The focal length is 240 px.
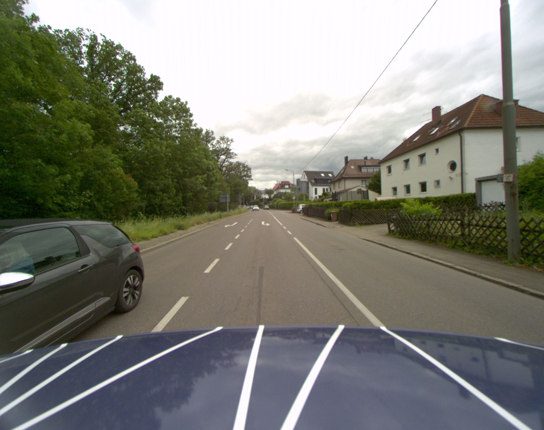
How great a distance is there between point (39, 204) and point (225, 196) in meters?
28.7

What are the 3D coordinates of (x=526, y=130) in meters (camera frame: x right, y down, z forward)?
(19.91, -6.60, 19.23)

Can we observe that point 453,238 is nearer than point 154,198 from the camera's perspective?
Yes

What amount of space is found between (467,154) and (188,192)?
2720 cm

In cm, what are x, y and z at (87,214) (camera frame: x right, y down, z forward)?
(-1151, -6, 1425)

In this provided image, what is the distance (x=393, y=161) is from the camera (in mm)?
29466

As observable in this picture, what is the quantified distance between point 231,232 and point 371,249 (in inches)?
342

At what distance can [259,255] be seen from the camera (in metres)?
7.85

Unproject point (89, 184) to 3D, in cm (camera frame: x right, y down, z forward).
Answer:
(-1145, -190, 1423)

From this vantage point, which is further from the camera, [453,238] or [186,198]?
[186,198]

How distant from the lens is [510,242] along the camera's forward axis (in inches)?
221

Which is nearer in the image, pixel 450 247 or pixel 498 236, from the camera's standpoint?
pixel 498 236

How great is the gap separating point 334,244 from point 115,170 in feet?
50.0

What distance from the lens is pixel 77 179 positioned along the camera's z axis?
488 inches

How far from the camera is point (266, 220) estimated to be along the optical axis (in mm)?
24724

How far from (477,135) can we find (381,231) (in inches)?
539

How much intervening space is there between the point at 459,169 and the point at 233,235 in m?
19.2

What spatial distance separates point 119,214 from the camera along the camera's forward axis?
15965 millimetres

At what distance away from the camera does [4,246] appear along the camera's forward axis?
2.08 m

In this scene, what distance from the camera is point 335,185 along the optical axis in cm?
5320

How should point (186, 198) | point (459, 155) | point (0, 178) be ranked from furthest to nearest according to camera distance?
point (186, 198)
point (459, 155)
point (0, 178)

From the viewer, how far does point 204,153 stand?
27.8 m

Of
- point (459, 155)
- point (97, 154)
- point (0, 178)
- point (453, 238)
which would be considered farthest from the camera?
point (459, 155)
